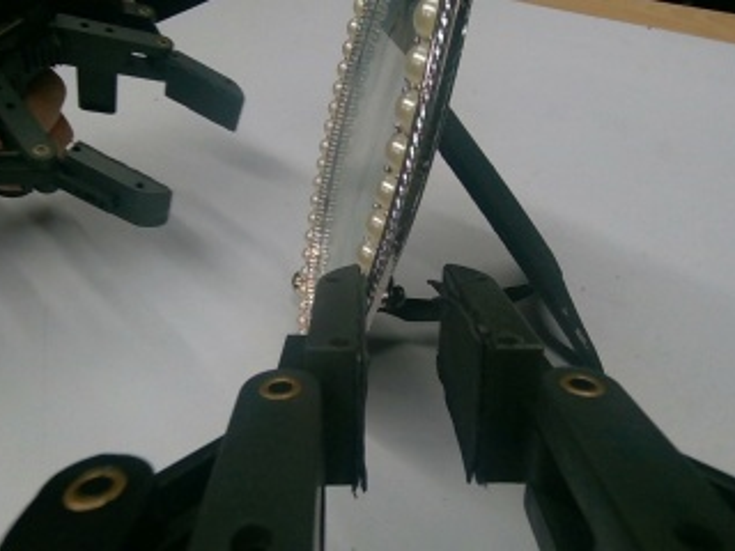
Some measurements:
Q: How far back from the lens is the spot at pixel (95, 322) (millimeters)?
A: 239 mm
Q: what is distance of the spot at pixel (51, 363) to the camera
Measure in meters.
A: 0.224 m
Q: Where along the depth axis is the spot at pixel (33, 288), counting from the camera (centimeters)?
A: 25.9 cm
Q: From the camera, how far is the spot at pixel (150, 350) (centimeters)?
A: 22.4 cm
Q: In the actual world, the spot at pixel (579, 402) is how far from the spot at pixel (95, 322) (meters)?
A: 0.235 m
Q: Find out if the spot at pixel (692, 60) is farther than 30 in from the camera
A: No
